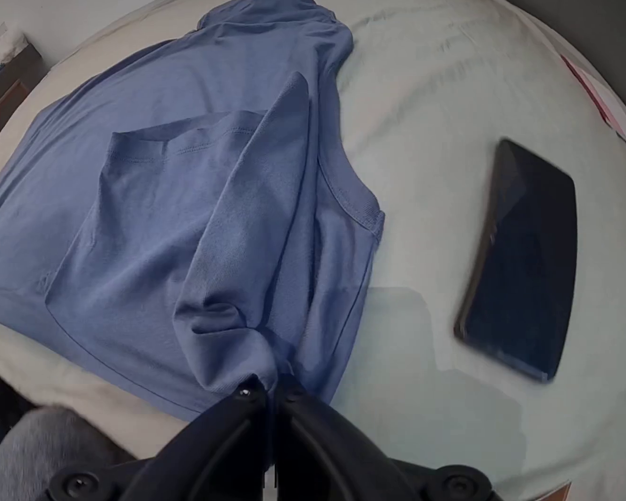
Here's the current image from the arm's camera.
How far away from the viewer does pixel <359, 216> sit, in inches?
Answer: 6.0 inches from the camera.
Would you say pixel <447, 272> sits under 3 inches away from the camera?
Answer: No
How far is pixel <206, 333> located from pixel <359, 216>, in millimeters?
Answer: ~103 millimeters
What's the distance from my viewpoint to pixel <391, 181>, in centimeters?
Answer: Pixel <391, 181> sits about 16.5 centimeters away.
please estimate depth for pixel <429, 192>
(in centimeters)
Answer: It's roughly 16.0 centimeters from the lens.
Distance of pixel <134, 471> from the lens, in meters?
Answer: Approximately 0.041 meters.
